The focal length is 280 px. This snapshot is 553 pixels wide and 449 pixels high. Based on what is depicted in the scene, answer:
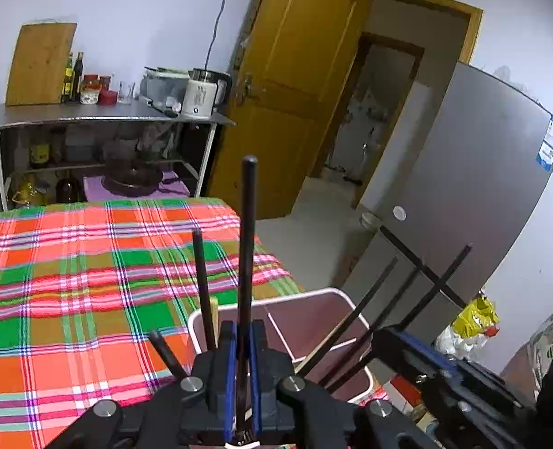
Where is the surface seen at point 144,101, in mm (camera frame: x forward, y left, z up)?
(1276, 669, 675)

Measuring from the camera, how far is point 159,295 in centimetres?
33.5

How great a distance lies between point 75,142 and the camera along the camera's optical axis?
112.0 cm

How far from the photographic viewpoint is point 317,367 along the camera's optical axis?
0.223 metres

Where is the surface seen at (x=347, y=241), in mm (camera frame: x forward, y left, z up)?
(2325, -601, -137)

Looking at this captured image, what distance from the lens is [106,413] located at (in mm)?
50

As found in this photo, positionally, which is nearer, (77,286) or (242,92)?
(77,286)

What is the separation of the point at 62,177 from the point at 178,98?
0.754 meters

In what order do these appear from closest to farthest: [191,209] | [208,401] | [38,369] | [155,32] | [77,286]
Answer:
[208,401] → [38,369] → [77,286] → [191,209] → [155,32]

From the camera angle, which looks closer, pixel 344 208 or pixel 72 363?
pixel 72 363

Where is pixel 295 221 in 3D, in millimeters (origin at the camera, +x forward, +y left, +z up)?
(2280, -154, 23)

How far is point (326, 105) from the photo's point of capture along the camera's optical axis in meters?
1.820

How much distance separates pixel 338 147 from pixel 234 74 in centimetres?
237.1

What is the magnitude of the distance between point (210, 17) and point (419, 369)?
70.98 inches

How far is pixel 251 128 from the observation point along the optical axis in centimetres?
153.2

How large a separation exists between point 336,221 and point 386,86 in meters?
1.941

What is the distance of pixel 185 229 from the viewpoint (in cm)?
49.5

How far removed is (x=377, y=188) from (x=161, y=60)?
7.818ft

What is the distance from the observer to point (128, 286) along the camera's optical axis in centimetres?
32.3

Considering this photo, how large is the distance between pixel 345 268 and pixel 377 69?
2.614 m

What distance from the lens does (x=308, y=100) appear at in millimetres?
1683

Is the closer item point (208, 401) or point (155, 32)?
point (208, 401)

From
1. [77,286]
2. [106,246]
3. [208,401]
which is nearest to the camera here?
[208,401]
